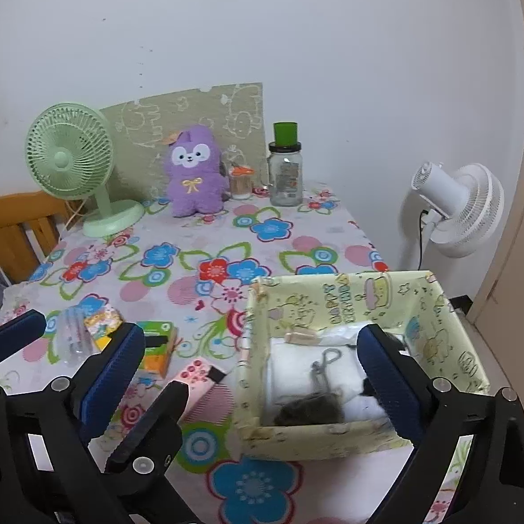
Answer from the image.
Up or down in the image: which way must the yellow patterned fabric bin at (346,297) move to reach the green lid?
up

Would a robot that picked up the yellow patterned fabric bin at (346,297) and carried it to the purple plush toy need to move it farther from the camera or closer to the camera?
farther

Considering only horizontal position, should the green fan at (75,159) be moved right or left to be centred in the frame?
right

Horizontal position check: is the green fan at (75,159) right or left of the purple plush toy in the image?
left

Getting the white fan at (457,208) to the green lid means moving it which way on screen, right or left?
left

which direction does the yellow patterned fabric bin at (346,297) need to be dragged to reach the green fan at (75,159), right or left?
left

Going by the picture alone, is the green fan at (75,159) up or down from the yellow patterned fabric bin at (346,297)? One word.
up

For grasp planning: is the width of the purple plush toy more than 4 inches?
yes

